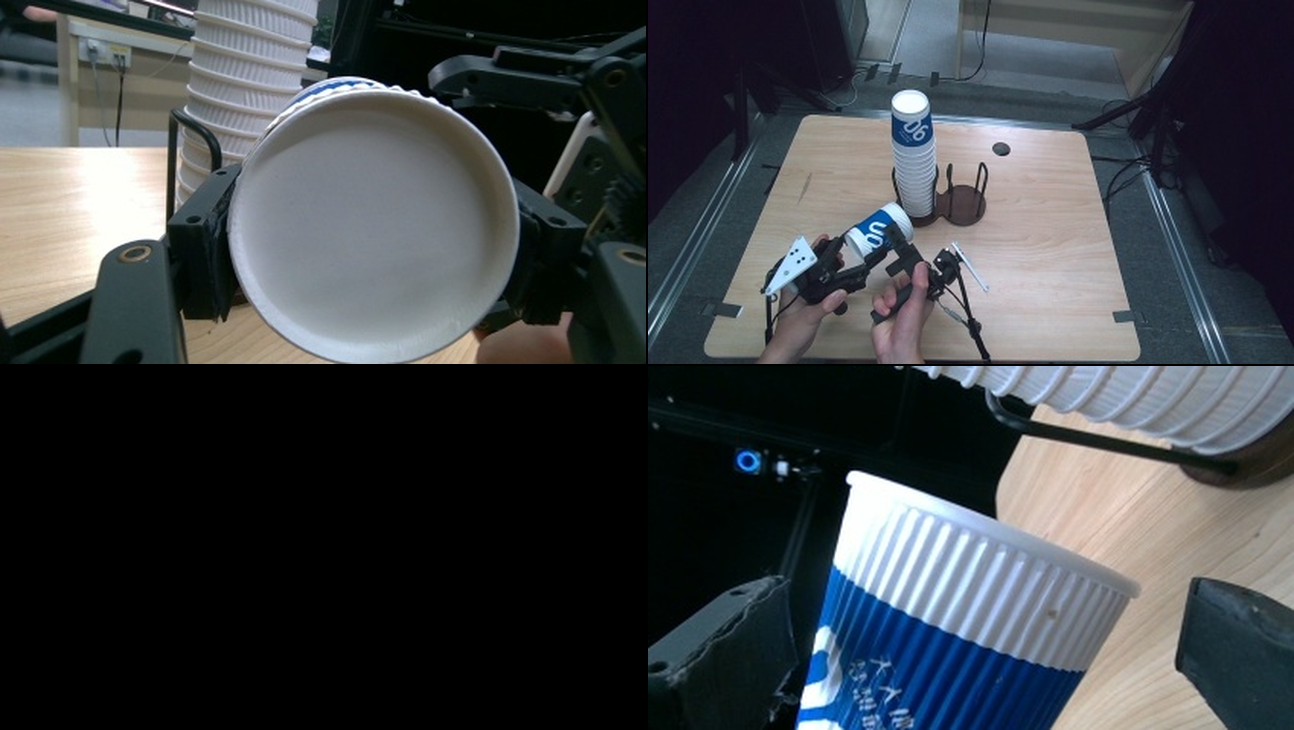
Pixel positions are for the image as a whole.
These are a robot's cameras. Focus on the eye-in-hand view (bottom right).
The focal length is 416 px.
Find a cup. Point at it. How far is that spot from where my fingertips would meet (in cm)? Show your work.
Where the fingertips would meet: at (982, 593), depth ≈ 11.2 cm
Cup: at (948, 664), depth ≈ 7.3 cm
Ahead = object depth - fingertip depth = 7.3 - 11.2 = -3.9 cm
Right of the fingertips ≈ -0.9 cm
Down from the fingertips ≈ 1.0 cm
Distance = sqrt(ahead^2 + right^2 + down^2) = sqrt((-3.9)^2 + (-0.9)^2 + 1.0^2) = 4.1 cm
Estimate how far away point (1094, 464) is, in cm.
35.3
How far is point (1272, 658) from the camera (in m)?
0.074
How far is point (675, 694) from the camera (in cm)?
6.3
